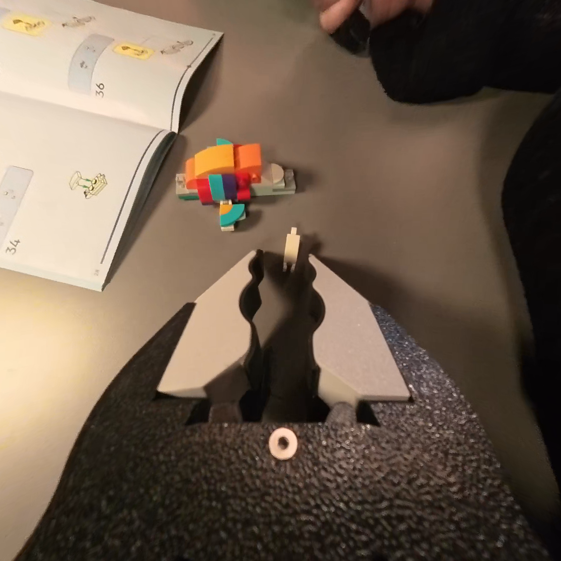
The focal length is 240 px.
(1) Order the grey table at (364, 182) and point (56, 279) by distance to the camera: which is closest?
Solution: Point (56, 279) is closest.
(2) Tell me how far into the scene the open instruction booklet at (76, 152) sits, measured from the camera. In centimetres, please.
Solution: The open instruction booklet at (76, 152) sits about 15.9 centimetres away.
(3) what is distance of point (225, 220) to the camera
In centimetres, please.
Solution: 14.9 centimetres.
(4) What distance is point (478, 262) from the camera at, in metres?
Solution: Its depth is about 0.161 metres.
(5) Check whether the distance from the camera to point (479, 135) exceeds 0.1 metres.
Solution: yes
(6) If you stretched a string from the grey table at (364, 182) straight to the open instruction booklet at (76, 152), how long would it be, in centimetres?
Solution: That's roughly 20.2 centimetres.
